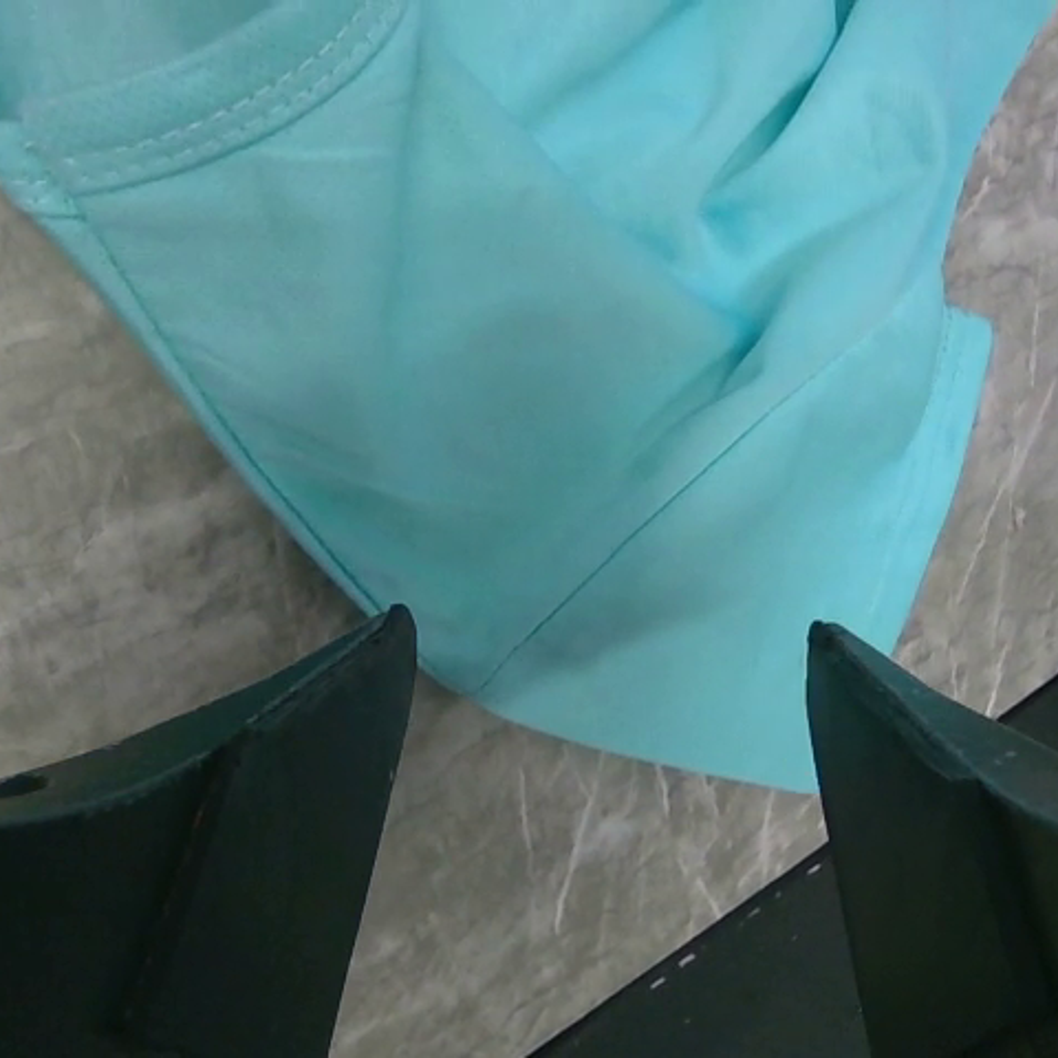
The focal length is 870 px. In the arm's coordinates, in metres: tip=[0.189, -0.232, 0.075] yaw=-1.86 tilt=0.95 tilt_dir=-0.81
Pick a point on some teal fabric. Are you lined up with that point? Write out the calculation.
Teal fabric: pixel (545, 298)
Where the gripper would land, going straight down: (475, 591)
Gap right in the picture ≈ 0.011 m
Gap up in the picture ≈ 0.064 m
Picture right, in the arm's axes = (cos(yaw), sin(yaw)) = (cos(-1.86), sin(-1.86)) = (-0.285, -0.958)
Picture up, in the arm's axes = (-sin(yaw), cos(yaw)) = (0.958, -0.285)
Move = gap right × picture right + gap up × picture up = 0.011 × (-0.285, -0.958) + 0.064 × (0.958, -0.285) = (0.058, -0.029) m
Target = tip + move = (0.189, -0.232) + (0.058, -0.029) = (0.247, -0.261) m
Distance to move = √(0.058² + (-0.029)²) = 0.065 m
Lined up (within 0.02 m)? 0.065 ≥ 0.02, so no
